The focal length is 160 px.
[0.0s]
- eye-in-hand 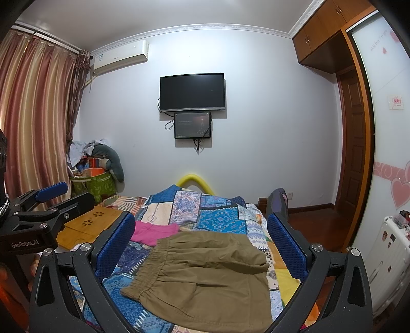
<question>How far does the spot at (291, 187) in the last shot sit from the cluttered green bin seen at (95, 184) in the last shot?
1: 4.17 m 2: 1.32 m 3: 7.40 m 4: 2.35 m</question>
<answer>4</answer>
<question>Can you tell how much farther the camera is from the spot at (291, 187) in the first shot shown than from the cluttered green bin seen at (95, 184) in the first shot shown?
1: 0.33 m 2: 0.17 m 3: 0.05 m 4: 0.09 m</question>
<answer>1</answer>
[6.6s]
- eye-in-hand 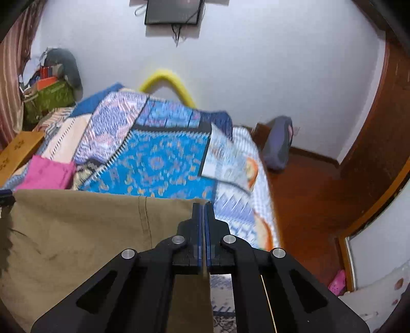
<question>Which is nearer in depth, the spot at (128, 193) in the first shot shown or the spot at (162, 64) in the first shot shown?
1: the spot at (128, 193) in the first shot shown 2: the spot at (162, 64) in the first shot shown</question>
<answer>2</answer>
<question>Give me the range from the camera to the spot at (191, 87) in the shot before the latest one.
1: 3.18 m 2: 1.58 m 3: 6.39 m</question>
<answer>2</answer>
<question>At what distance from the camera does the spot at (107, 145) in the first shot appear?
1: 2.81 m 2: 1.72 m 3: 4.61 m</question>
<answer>2</answer>
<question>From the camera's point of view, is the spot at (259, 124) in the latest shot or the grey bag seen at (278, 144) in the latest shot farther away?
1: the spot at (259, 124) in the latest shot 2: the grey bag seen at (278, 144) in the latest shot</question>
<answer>2</answer>
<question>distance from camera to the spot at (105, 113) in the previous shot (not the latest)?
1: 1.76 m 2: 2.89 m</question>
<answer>1</answer>
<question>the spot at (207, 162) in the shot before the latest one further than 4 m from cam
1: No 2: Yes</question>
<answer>1</answer>
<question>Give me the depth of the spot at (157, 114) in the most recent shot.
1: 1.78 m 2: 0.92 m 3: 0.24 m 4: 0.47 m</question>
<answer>4</answer>
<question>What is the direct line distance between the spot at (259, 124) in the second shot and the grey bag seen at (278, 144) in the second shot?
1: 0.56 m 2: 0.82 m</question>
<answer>1</answer>
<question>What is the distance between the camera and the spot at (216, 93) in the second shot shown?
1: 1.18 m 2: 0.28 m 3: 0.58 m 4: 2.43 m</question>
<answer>1</answer>
